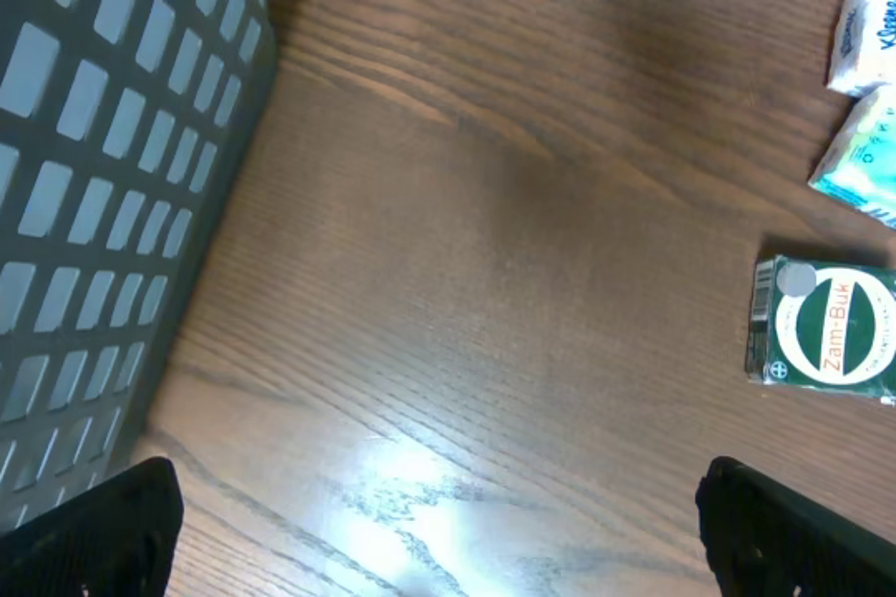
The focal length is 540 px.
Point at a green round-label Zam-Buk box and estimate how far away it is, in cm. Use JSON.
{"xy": [830, 307], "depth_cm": 25.6}
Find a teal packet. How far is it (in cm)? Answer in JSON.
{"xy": [888, 168], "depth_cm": 25.3}
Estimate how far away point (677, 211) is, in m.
0.291
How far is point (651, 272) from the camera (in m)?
0.291
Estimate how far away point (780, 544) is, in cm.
7.4
